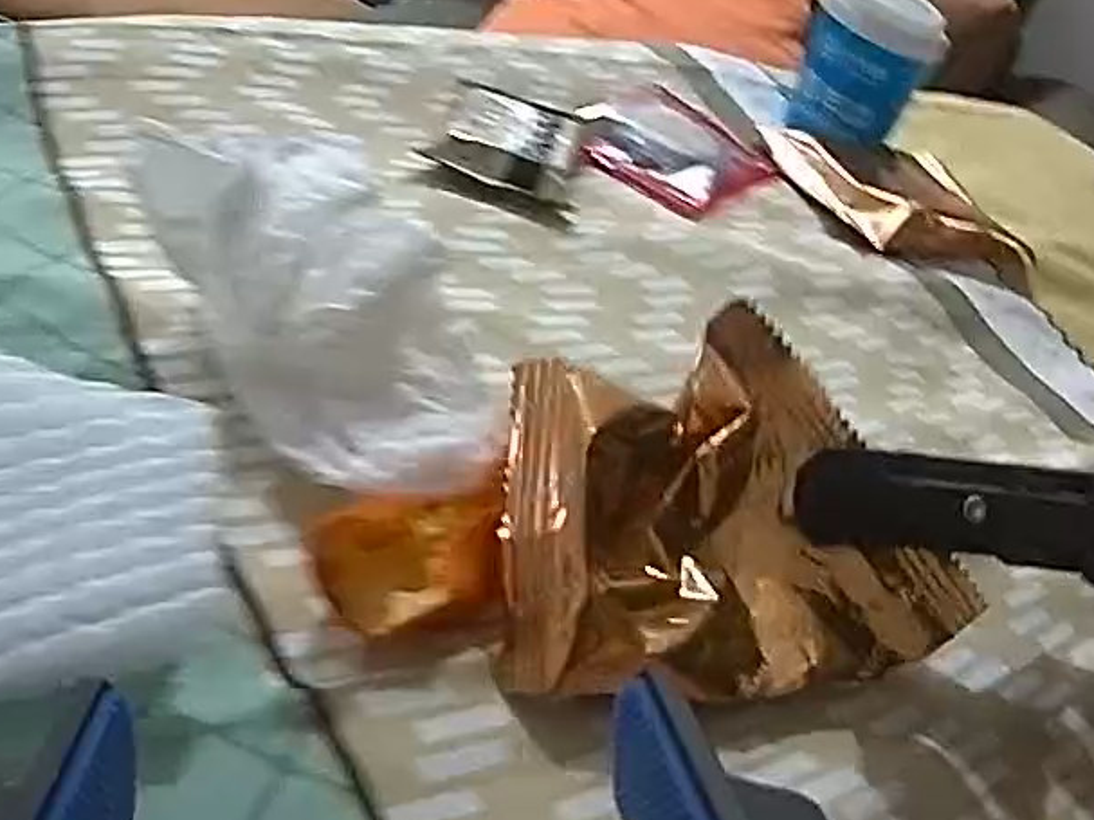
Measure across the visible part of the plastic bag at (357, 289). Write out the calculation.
Physical size ≈ 5.4 cm
Opposite edges: (206, 354), (445, 253)
Size in the image = √((445 − 206)² + (354 − 253)²) = 259 px
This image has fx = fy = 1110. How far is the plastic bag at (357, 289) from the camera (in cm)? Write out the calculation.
Depth = focal length × physical size ÷ size in the image = 1110 × 5.4 ÷ 259 = 23.1 cm
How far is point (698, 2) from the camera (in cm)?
117.3
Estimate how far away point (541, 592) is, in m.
0.181
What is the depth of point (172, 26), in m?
0.341
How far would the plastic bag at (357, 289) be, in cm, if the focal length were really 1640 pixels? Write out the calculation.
Depth = focal length × physical size ÷ size in the image = 1640 × 5.4 ÷ 259 = 34.2 cm
